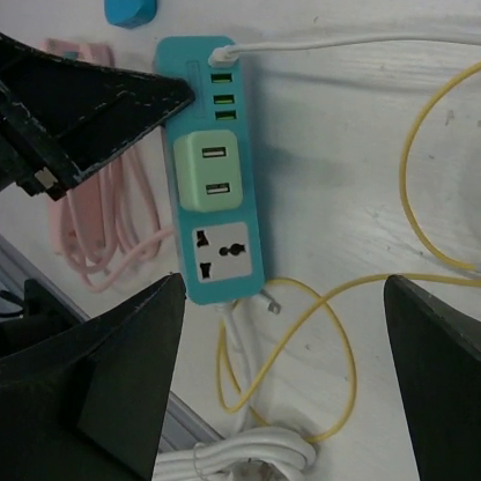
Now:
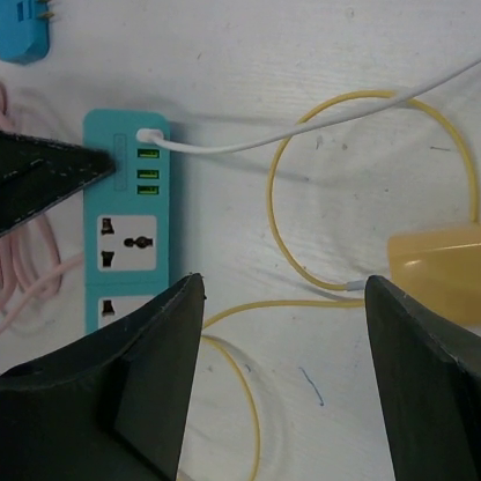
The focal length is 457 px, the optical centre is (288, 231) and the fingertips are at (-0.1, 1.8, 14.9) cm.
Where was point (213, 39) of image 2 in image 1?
[332, 1]
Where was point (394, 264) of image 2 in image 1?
out of view
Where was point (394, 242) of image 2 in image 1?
out of view
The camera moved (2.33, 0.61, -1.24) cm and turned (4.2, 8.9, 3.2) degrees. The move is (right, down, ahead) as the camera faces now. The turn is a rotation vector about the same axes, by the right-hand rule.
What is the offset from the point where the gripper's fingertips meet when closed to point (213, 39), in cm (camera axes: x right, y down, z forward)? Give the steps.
Same point in image 1: (332, 1)
Lens distortion: small
With the camera's turn undone = (332, 1) rotated by (-4.2, -8.9, -3.2) degrees = (249, 42)
Parallax in x = 249 - 213 = 36 px
Pixels from centre = 249 - 288 = -39 px
Depth = (focal length × move right - pixels from centre × move ahead) / parallax = (457 × 2.33 - (-39) × (-1.24)) / 36 = (1064.81 - 48.36) / 36 = 1016.45 / 36 = 28.2 cm
Right of the camera = (x - centre x) × depth / focal length = (213 - 288) × 28.2 / 457 = -4.6 cm
Down from the camera = (y - centre y) × depth / focal length = (39 - 231) × 28.2 / 457 = -11.8 cm
Offset = (right, down, depth) - fingertips = (-4.6, -11.8, 28.2) - (-0.1, 1.8, 14.9) = (-4.5, -13.6, 13.3) cm
Between the fingers? no
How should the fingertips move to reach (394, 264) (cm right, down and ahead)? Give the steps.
Same point in image 1: out of view, so can't triangulate
Depth ≈ 19.1 cm
Right of the camera = (x - centre x) × depth / focal length = (394 - 288) × 19.1 / 457 = 4.4 cm
Down from the camera = (y - centre y) × depth / focal length = (264 - 231) × 19.1 / 457 = 1.4 cm
Offset = (right, down, depth) - fingertips = (4.4, 1.4, 19.1) - (-0.1, 1.8, 14.9) = (4.5, -0.4, 4.2) cm
Between the fingers? no
